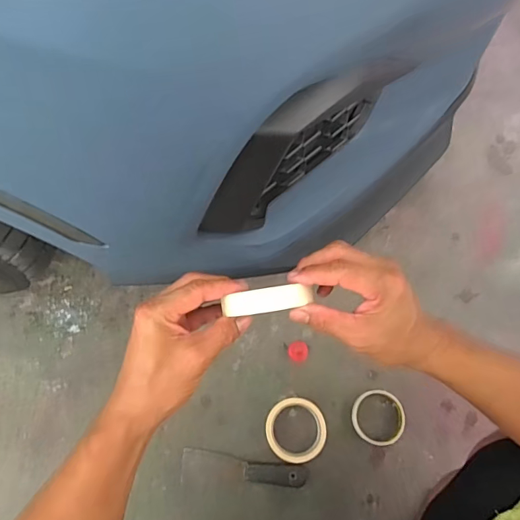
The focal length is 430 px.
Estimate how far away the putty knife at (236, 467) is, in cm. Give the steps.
Edge pixels: (181, 466), (307, 478)
Physical size parallel to the image plane ~ 20.5 cm
Size in the image = sqrt((307 - 181)**2 + (478 - 466)**2) = 127 px
Distance from the camera = focal length * physical size / size in the image = 430 * 20.5 / 127 = 69.4 cm
